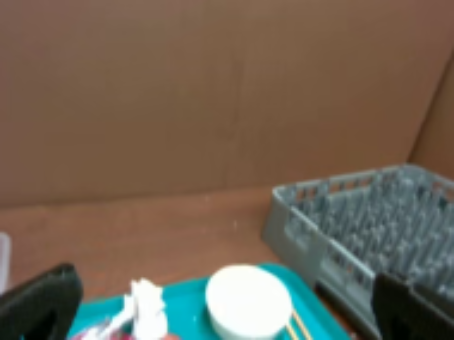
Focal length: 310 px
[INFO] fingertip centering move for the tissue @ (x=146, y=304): 0.10 metres left / 0.25 metres down
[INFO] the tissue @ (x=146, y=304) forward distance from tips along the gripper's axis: 0.20 metres
